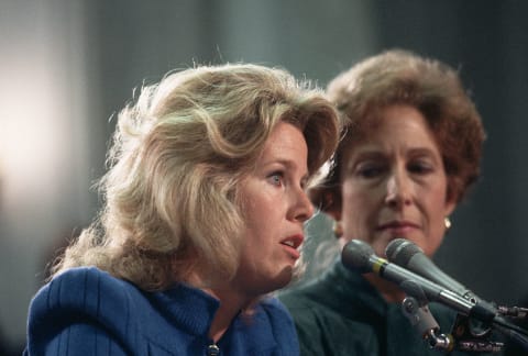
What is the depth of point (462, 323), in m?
4.086
